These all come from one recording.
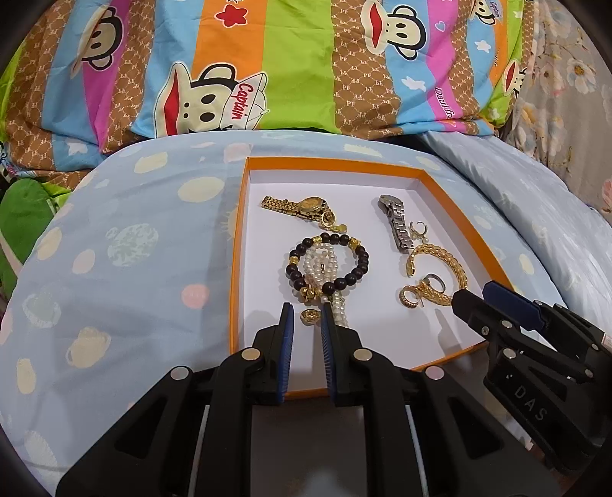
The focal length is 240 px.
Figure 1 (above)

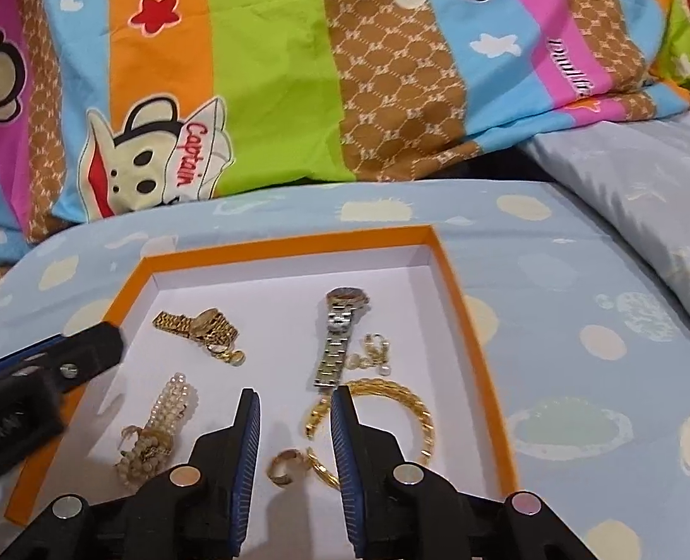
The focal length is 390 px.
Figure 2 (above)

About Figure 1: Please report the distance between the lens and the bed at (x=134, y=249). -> The depth is 6.2 in.
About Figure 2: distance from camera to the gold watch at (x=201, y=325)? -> Somewhere near 8.9 in.
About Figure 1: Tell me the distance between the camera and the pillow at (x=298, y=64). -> Around 14.1 in.
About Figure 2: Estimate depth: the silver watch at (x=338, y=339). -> About 8.2 in.
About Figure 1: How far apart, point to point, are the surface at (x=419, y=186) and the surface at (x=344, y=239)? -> Around 5.8 in.
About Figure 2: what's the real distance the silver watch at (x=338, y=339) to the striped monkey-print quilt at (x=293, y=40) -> approx 14.9 in
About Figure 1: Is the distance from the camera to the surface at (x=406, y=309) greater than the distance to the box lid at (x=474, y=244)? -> No.
